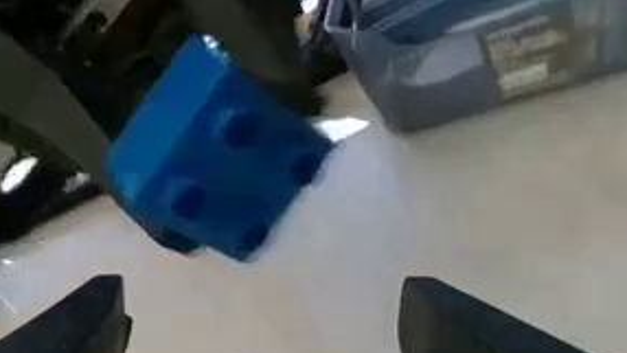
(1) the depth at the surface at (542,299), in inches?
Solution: about 12 inches
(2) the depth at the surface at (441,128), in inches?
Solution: about 17 inches
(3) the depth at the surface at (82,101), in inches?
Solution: about 6 inches
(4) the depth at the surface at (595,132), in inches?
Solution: about 15 inches
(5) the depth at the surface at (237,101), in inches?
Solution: about 5 inches
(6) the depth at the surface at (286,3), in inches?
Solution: about 6 inches
